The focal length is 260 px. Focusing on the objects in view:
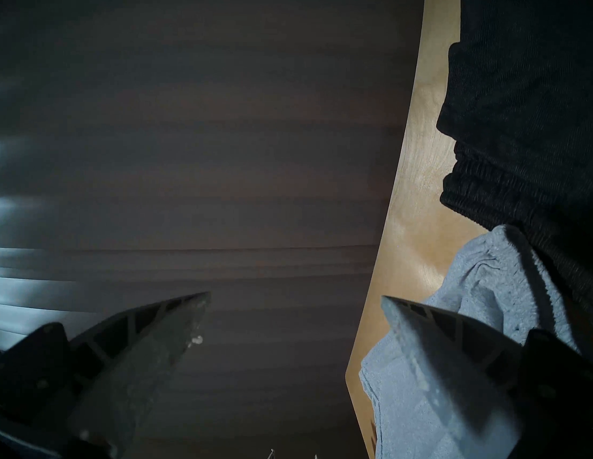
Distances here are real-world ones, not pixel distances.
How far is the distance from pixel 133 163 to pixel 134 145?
0.197 ft

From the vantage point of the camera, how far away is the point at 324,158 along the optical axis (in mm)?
881

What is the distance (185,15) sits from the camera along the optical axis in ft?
2.004

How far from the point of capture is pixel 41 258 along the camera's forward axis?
35.72 inches

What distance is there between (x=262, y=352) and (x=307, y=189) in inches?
34.47

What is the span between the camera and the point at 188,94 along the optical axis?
0.727 m

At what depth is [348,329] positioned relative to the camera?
1.302 meters

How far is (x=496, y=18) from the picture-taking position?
0.151m

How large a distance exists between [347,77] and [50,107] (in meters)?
0.953

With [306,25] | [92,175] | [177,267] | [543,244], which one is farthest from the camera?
[177,267]

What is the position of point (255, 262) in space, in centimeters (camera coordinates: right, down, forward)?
(-16.4, 13.3, 104.6)

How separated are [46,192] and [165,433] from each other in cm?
179.7

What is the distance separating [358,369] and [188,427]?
5.607ft

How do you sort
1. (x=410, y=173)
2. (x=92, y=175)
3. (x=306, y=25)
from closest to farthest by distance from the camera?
(x=410, y=173)
(x=306, y=25)
(x=92, y=175)

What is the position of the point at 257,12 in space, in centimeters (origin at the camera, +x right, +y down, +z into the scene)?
(-10.7, -59.9, 63.8)

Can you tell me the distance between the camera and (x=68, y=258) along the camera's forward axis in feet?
3.039

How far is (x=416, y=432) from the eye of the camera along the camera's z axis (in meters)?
0.308

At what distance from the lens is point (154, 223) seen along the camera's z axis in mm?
913

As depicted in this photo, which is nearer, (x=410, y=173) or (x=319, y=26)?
(x=410, y=173)

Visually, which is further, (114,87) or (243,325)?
(243,325)

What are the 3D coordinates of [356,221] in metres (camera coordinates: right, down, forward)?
(0.237, -0.030, 1.020)

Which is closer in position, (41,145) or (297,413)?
(41,145)

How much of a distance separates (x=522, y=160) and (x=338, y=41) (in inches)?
29.46
